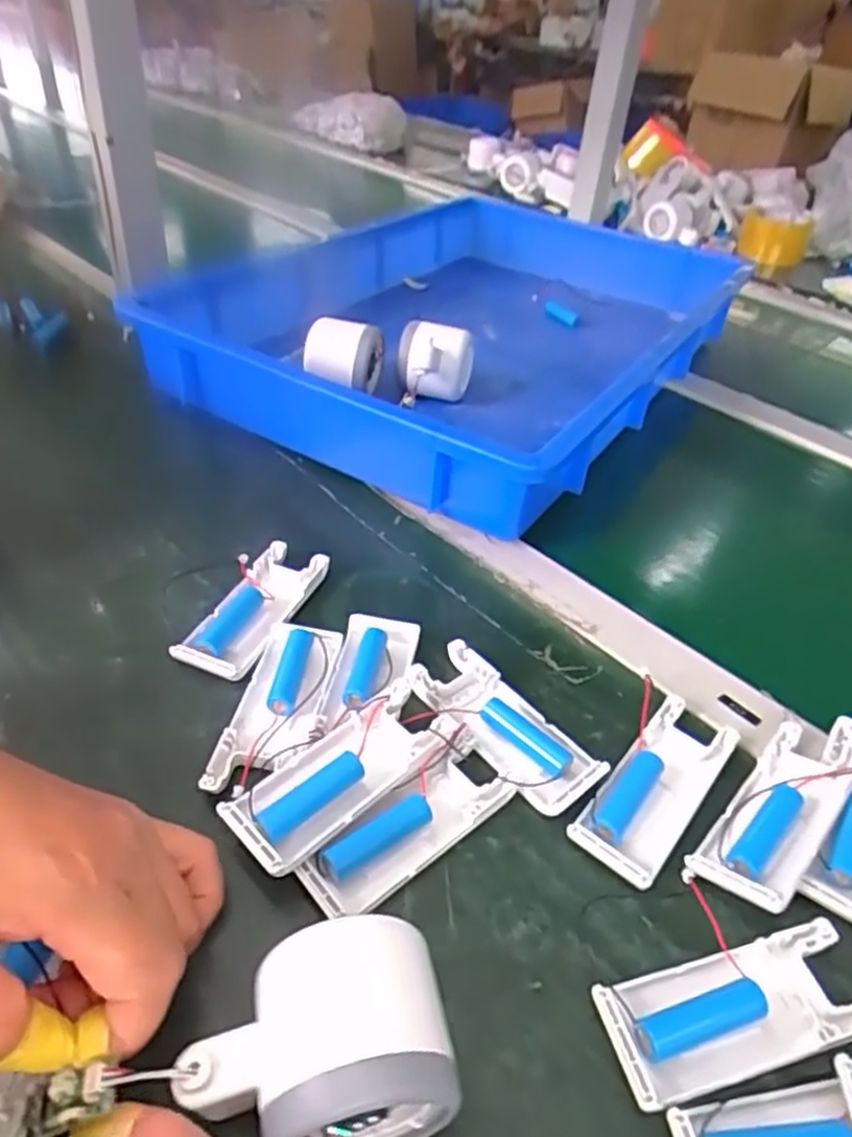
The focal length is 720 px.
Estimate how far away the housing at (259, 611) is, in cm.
41.2
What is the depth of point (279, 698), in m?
0.35
